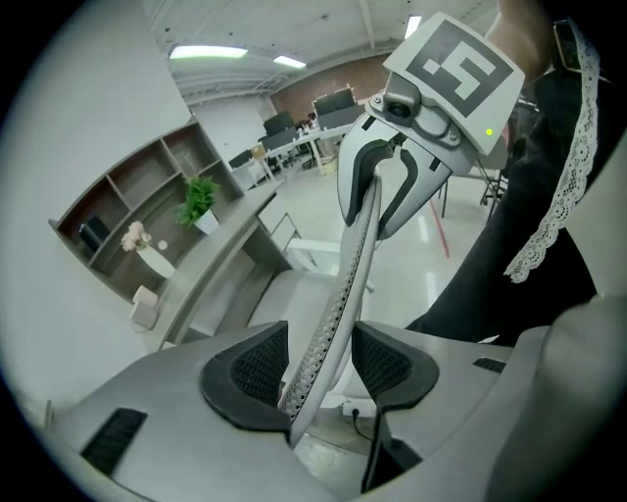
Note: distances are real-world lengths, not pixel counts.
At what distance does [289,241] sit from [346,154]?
81.5 cm

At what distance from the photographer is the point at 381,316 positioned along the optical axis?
77.9 centimetres

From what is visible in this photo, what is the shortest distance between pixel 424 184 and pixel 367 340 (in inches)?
5.11

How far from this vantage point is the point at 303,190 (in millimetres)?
2464

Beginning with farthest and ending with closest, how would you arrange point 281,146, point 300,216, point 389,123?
1. point 281,146
2. point 300,216
3. point 389,123

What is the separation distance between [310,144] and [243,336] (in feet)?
11.19

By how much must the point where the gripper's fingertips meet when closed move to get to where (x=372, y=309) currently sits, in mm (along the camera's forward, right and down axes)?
(717, 336, 312)

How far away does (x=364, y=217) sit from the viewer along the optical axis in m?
0.13

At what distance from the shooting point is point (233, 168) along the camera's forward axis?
3258 mm

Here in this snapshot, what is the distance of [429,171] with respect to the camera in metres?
0.10

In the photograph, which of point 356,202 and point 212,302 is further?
point 212,302

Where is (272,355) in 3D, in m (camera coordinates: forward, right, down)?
(0.085, -0.029, 0.072)

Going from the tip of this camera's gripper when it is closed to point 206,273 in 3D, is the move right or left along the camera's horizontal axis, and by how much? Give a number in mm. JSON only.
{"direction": "left", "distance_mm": 388}

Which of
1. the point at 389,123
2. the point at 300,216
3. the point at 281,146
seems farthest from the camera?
the point at 281,146

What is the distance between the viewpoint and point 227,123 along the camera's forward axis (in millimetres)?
2909

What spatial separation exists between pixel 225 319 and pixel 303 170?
3.56 m

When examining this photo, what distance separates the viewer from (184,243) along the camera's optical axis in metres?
0.68

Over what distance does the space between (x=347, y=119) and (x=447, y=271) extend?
7.701 ft

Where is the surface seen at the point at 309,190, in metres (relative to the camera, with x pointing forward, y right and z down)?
(2.384, -0.119, -0.989)

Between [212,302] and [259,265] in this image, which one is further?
[259,265]

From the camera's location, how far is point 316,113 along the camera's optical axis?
73.70 inches

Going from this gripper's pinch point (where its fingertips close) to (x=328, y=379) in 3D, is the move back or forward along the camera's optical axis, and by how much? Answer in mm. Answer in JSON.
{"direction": "back", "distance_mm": 43}

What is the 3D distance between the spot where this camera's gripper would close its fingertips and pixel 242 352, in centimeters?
6.6

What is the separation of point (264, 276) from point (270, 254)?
0.17 m

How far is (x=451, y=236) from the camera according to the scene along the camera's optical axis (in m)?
0.92

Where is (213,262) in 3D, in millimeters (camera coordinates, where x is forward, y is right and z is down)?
(460, -365, 46)

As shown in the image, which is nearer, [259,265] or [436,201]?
[259,265]
